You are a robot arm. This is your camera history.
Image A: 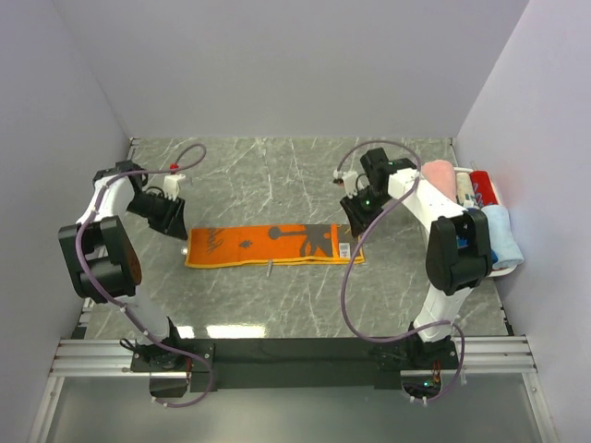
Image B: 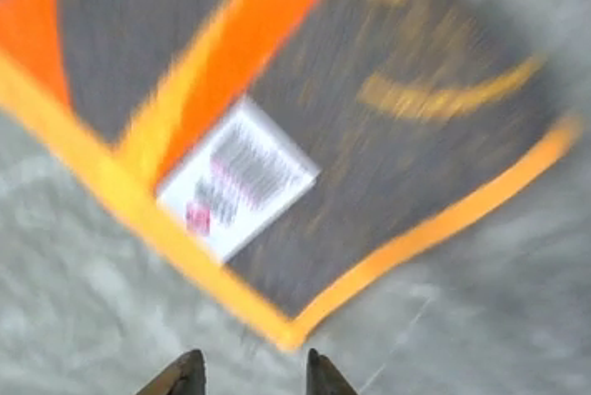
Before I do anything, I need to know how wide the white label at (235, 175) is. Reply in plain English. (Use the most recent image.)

The width of the white label at (235, 175) is 3.2 cm.

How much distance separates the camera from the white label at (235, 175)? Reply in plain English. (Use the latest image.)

The range from the camera to the white label at (235, 175) is 20.6 cm.

